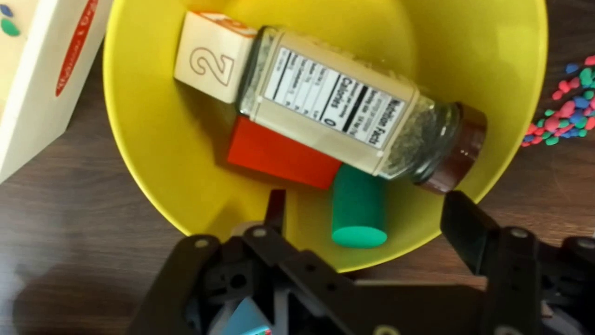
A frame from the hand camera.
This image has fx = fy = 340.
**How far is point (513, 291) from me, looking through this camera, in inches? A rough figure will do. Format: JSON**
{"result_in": 3}

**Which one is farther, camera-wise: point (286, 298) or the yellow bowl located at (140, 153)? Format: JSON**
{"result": "yellow bowl located at (140, 153)"}

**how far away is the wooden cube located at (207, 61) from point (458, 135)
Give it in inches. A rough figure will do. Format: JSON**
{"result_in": 5}

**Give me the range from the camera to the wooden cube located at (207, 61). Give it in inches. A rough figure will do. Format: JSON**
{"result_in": 6}

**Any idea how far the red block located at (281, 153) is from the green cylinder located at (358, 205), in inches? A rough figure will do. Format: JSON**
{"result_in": 2}

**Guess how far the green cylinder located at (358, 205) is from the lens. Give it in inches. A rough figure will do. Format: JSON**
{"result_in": 7}

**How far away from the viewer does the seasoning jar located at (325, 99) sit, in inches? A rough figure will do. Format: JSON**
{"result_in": 6}

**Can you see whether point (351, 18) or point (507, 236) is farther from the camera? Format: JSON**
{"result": "point (351, 18)"}

